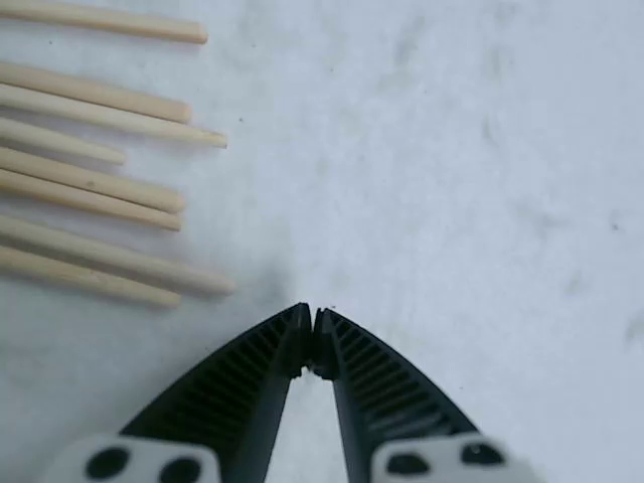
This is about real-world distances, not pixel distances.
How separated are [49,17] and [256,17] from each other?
5.8 centimetres

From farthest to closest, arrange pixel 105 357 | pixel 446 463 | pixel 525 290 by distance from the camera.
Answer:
pixel 525 290 > pixel 105 357 > pixel 446 463

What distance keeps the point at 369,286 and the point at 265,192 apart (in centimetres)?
4.7

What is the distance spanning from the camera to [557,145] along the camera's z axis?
0.582ft

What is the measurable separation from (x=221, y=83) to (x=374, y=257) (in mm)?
74

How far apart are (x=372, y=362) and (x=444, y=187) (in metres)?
0.082

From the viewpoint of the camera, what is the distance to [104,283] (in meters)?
0.128

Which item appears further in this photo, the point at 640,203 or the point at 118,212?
the point at 640,203

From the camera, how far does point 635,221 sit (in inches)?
7.43

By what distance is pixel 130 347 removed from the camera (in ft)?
0.425

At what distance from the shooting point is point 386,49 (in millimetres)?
157

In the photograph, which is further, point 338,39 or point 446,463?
point 338,39

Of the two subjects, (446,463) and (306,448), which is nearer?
(446,463)

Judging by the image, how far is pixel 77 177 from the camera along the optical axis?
125 millimetres

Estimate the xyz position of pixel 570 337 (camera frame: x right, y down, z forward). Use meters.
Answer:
(0.097, 0.040, 0.176)

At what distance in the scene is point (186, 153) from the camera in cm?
13.5

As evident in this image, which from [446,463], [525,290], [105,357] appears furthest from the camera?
[525,290]

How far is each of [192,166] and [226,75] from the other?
30 mm

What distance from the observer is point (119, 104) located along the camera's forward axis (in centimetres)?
13.0

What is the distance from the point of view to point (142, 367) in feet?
0.428

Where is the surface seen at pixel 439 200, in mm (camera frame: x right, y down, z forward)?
(43, -12, 162)

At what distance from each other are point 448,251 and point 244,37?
0.322 feet

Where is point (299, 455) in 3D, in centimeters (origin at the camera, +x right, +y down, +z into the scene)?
(-0.5, 6.9, 14.3)
